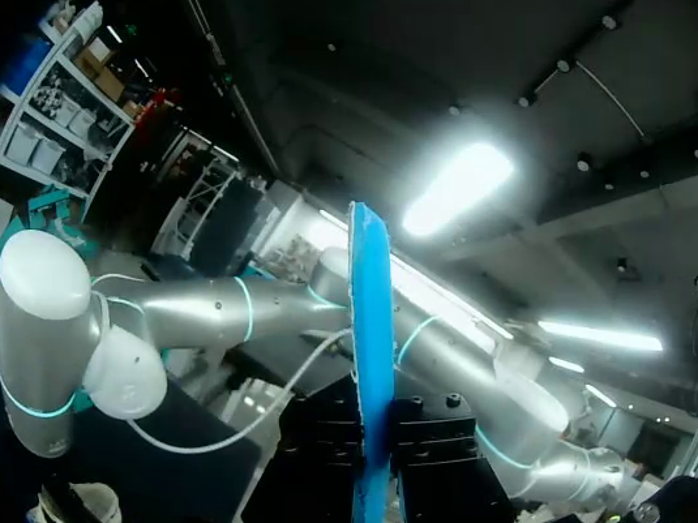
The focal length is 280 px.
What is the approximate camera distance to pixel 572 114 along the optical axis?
1.37 metres

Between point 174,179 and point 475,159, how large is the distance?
195.64 inches

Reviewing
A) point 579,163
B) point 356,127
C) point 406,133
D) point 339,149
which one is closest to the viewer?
point 579,163

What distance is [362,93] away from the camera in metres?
2.84

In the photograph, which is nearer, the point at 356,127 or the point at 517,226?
the point at 517,226

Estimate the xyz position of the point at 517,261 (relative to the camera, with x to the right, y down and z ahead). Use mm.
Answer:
(2654, -23, 3794)

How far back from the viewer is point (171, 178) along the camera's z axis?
426.8 centimetres

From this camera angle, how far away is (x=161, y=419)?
49.0cm

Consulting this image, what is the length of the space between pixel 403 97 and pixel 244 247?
2.21 m

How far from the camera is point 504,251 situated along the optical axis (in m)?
3.85

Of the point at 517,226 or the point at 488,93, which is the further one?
the point at 517,226

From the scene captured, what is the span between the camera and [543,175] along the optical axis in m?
2.15

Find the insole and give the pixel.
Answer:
(369, 384)

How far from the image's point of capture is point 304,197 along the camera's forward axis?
6.36 m

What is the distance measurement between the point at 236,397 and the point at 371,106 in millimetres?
3210

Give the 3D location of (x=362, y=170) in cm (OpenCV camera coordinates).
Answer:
(19.8, -153.1, 444.9)

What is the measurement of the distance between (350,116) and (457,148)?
4.958ft

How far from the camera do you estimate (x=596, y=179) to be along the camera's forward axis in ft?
5.36
